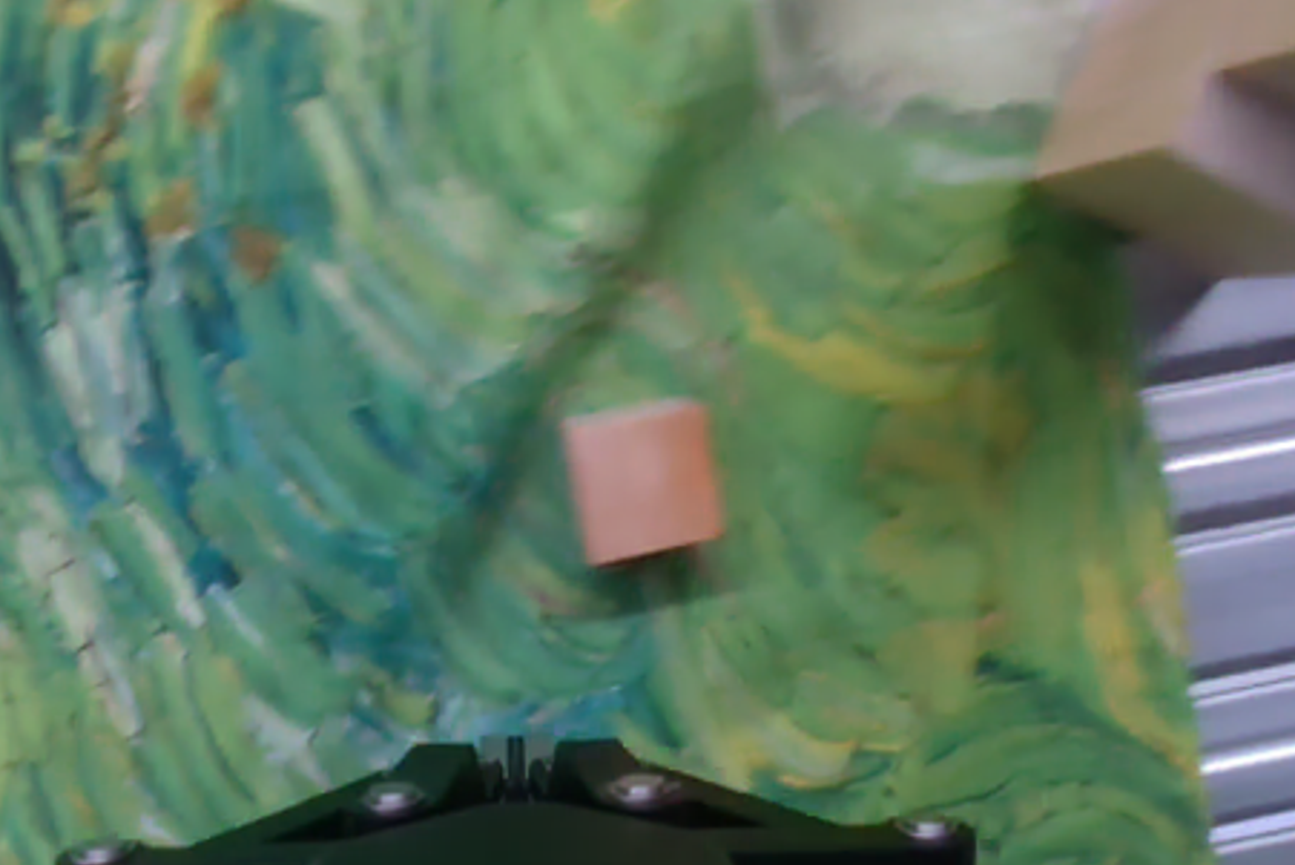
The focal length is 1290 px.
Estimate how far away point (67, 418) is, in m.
0.31
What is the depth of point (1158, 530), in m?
0.34
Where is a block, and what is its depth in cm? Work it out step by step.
Position in the image: (636, 446)
Opposite edges: (631, 406), (656, 554)
Apparent size = √((656 − 631)² + (554 − 406)²) = 150 px
Real size ≈ 3.4 cm
Distance from the camera = focal length × real size / apparent size = 1290 × 3.4 / 150 = 29.2 cm
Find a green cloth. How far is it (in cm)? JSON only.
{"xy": [165, 211], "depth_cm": 30.8}
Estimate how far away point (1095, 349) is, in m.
0.33
